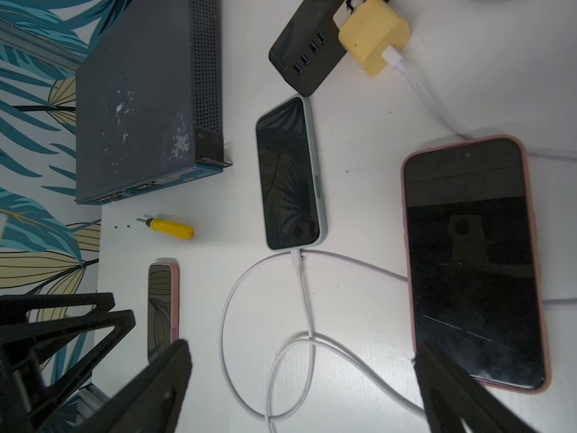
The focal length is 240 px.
(1) Distance from the jaw tips to the black power strip along the approach axis, in mm?
Solution: 191 millimeters in the pointing direction.
(2) How far must I translate sideways so my jaws align with the pink-cased phone seen at 485,139, in mm?
Solution: Close to 122 millimeters to the right.
(3) What's the along-axis gap between the gripper tips and the pink-cased phone seen at 485,139, in mm?
Solution: 104 millimeters in the pointing direction.
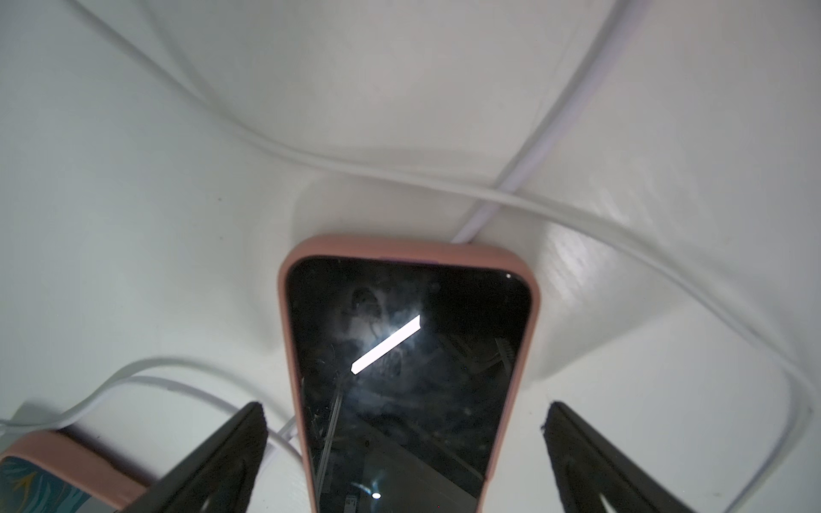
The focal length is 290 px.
(4) Distance from the jaw tips to the pink-cased phone seen at 397,250 along the approach axis, in mm?
Solution: 9 millimeters in the pointing direction.
